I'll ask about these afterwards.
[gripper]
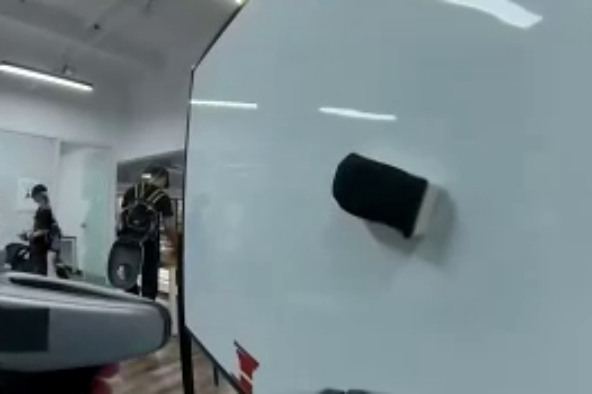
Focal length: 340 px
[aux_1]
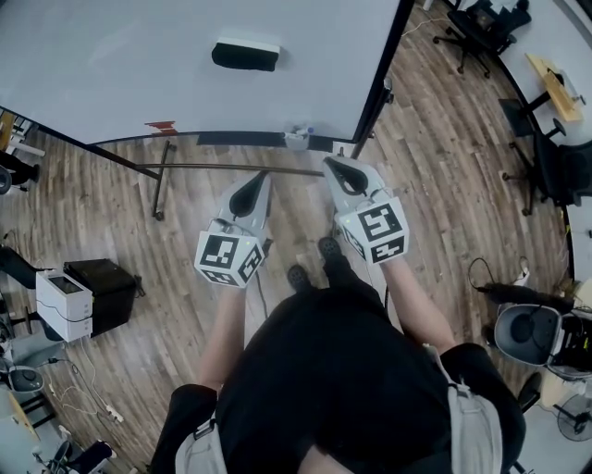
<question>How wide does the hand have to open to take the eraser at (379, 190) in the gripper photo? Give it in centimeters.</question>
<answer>5.8</answer>
